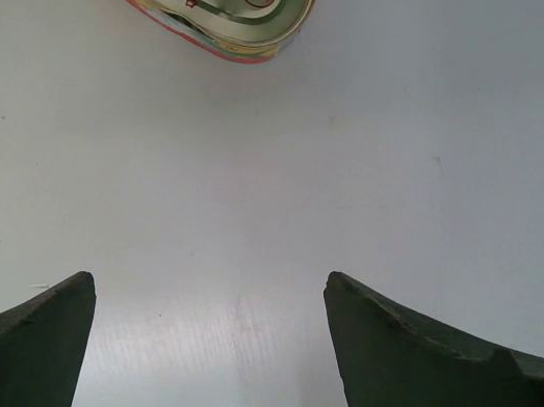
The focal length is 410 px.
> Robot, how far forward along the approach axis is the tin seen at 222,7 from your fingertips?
Close to 137 mm.
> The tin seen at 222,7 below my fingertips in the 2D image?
No.
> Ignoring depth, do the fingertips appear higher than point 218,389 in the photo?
Yes.
